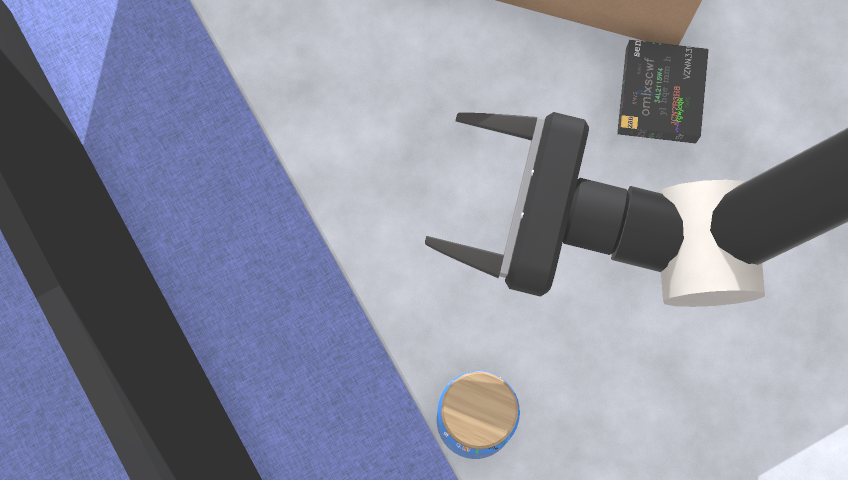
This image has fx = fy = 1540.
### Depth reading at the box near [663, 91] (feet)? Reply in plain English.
The box near [663, 91] lies at roughly 4.4 feet from the camera.

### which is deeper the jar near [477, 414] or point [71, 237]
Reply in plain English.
Between the jar near [477, 414] and point [71, 237], the one lying at greater depth is point [71, 237].

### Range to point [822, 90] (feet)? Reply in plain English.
Point [822, 90] has a depth from the camera of 4.5 feet.

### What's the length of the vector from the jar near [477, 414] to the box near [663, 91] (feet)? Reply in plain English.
A string stretched from the jar near [477, 414] to the box near [663, 91] would measure 1.1 feet.

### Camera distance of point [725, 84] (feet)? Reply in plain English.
In this image, the depth of point [725, 84] is roughly 4.5 feet.

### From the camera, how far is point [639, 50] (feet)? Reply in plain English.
Point [639, 50] lies at roughly 4.4 feet from the camera.

